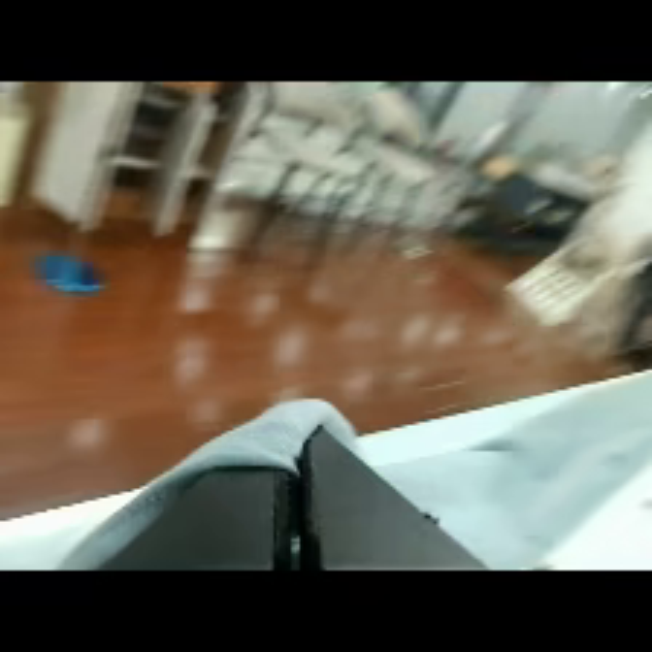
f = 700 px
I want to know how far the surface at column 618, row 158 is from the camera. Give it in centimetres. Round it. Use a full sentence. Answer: Relative to the camera, the surface at column 618, row 158 sits at a depth of 407 centimetres.
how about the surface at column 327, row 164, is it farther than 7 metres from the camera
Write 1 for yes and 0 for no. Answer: 0
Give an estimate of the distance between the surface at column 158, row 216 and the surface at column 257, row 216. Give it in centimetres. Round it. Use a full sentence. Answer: From the surface at column 158, row 216 to the surface at column 257, row 216 it is 53 centimetres.
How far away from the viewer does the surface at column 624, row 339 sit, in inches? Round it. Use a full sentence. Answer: From the lens, the surface at column 624, row 339 is about 152 inches away.
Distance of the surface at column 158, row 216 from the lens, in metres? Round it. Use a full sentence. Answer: The surface at column 158, row 216 is at a depth of 2.92 metres.
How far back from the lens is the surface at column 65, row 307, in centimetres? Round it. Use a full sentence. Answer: From the lens, the surface at column 65, row 307 is about 217 centimetres away.
